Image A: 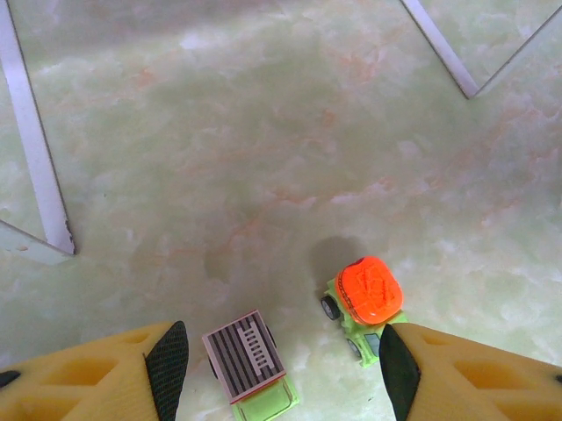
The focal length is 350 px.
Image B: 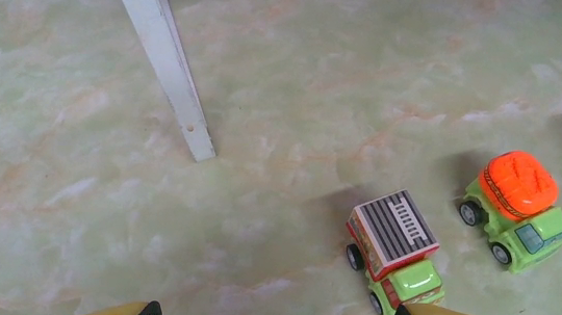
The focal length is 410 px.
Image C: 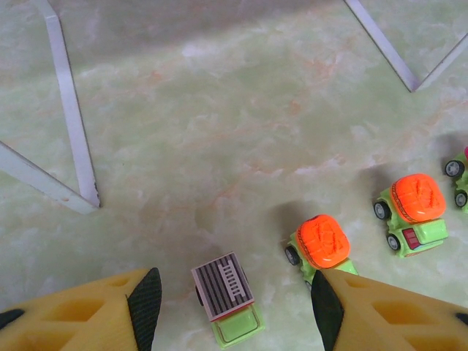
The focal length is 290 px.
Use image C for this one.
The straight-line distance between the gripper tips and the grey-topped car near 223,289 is 2.6 inches.
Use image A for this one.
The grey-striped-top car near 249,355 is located 2.3 inches from the end effector's fingertips.
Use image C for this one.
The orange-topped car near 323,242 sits 3.4 inches from the gripper's fingertips.
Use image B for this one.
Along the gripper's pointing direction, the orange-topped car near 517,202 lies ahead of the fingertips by 3.2 inches.
